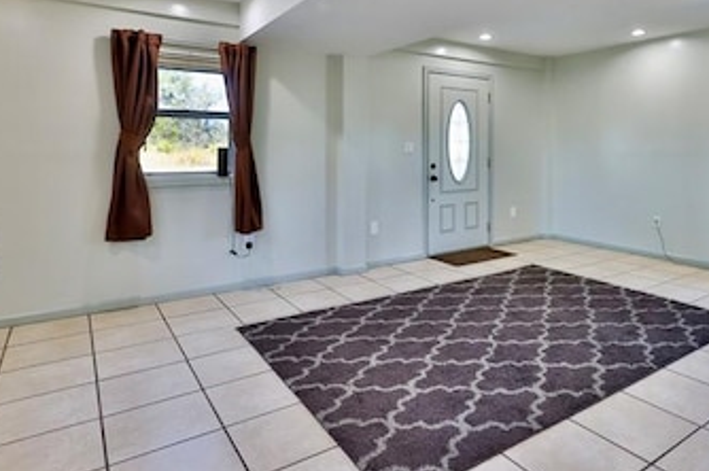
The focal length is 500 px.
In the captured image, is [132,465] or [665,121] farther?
[665,121]

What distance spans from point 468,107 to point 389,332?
3.20m

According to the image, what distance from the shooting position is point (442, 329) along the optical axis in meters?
3.57

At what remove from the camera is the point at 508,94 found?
591 cm

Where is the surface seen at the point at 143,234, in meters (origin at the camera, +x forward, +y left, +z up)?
(4.29, 1.55, 0.07)

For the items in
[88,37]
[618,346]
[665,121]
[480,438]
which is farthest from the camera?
[665,121]

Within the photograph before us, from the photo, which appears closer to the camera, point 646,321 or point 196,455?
point 196,455

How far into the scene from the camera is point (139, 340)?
3746 mm

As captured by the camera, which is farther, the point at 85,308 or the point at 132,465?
the point at 85,308

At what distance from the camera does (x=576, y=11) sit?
12.6ft

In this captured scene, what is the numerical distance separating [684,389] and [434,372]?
1335 mm

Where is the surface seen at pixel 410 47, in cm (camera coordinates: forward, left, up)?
(517, -64, 206)

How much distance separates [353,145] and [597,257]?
299 cm

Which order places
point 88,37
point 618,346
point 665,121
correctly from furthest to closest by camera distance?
point 665,121 → point 88,37 → point 618,346

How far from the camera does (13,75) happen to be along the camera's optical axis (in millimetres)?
3871

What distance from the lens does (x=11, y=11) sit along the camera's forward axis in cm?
378

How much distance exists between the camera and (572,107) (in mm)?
5919

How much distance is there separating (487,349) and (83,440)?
2081mm

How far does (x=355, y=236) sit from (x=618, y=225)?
3.10 meters

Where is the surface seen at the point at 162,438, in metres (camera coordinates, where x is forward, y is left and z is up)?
(2.57, 0.78, -0.84)

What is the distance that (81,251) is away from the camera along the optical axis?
168 inches

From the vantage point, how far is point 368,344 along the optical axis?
3.41m

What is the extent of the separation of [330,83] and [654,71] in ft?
11.6
